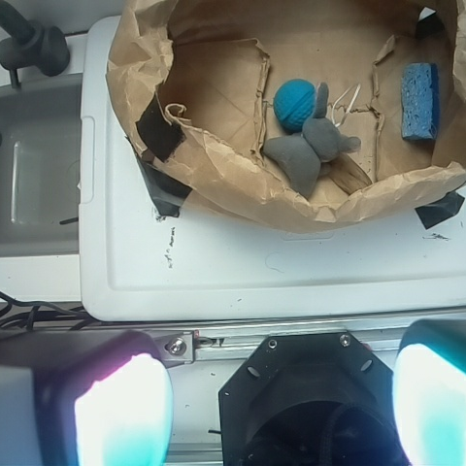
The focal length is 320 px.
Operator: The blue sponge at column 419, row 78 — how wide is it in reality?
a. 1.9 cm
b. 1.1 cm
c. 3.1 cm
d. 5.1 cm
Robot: c
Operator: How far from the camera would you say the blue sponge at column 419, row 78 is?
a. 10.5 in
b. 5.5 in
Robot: a
